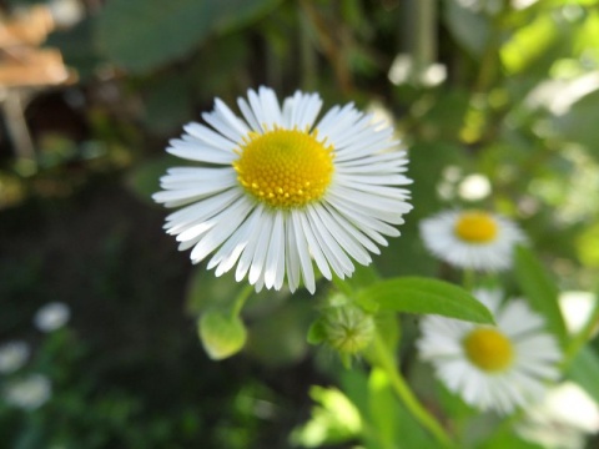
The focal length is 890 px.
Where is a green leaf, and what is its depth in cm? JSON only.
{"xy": [427, 298], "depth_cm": 6.8}
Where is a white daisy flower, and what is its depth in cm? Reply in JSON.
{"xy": [286, 190], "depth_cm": 7.5}
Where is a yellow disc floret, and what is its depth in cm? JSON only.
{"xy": [285, 167], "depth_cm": 7.4}
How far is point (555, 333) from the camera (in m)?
0.090
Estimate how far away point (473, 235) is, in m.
0.107
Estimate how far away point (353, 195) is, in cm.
7.4
